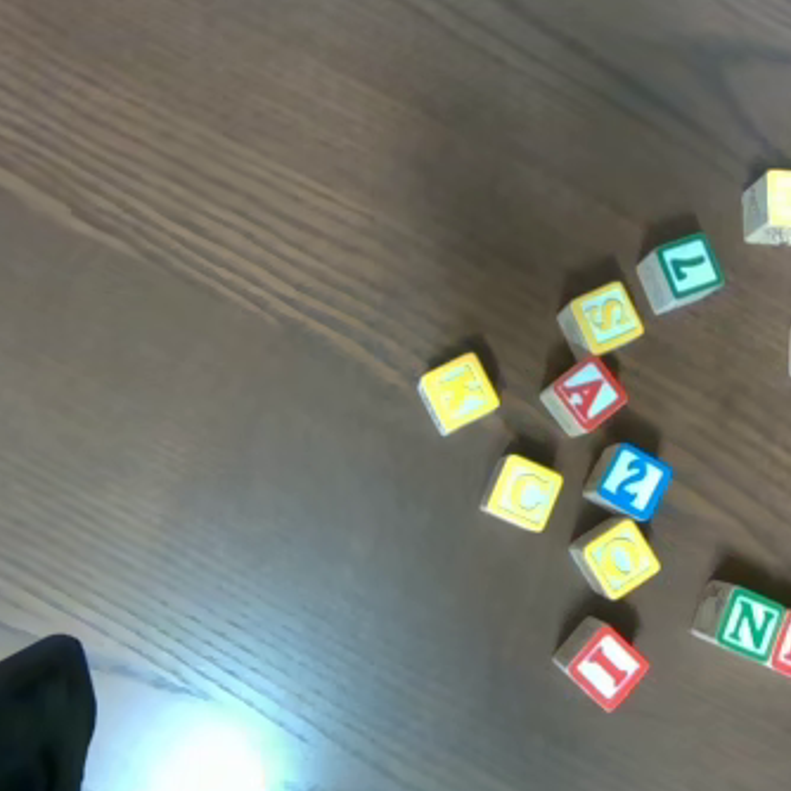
Find the real distance, not the image one, between the blue-lettered cube at x=626, y=481 and the yellow cube at x=526, y=484. Round it. Tell me briefly. Somewhere around 5 centimetres.
Looking at the blue-lettered cube at x=626, y=481, how wide is it? Round it. Tell me briefly. roughly 4 centimetres
how wide the yellow cube at x=526, y=484 is? Round it. Tell me briefly. That'd be about 3 centimetres.
